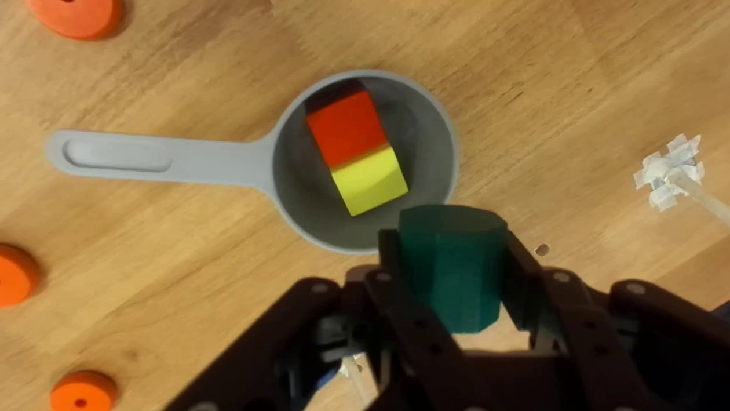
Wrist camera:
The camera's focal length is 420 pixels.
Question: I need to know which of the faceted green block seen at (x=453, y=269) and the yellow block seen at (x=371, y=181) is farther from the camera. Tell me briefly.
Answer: Farther: the yellow block

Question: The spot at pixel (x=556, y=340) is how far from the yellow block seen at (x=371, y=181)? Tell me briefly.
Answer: approx 134 millimetres

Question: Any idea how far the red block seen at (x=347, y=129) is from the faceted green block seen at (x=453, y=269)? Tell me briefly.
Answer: Best guess: 90 millimetres.

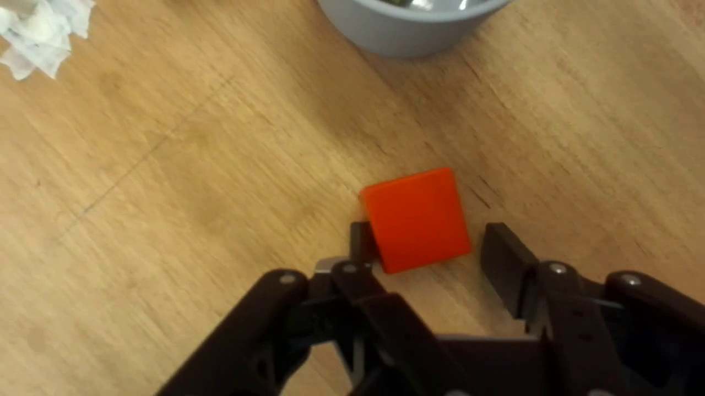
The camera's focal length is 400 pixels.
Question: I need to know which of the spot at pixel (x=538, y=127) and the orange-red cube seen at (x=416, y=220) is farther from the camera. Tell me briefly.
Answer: Farther: the spot at pixel (x=538, y=127)

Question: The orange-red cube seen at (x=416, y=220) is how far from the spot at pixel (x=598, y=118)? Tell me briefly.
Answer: approx 96 millimetres

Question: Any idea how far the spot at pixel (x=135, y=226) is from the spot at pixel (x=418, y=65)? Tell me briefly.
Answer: Best guess: 135 millimetres.

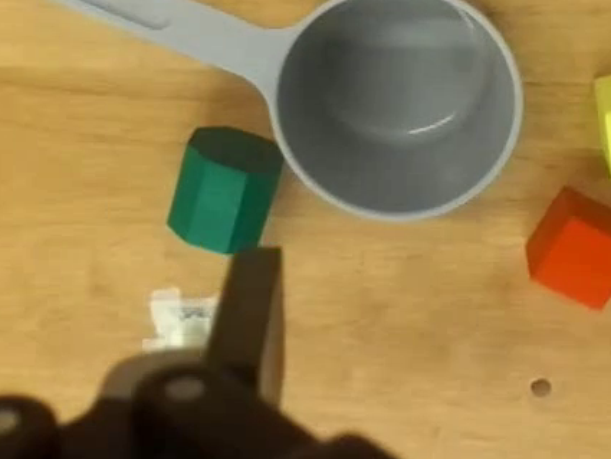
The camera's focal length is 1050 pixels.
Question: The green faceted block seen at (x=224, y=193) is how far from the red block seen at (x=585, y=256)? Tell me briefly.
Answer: approx 140 millimetres

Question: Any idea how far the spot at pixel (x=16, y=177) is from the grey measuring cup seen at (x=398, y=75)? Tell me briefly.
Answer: Best guess: 167 millimetres.

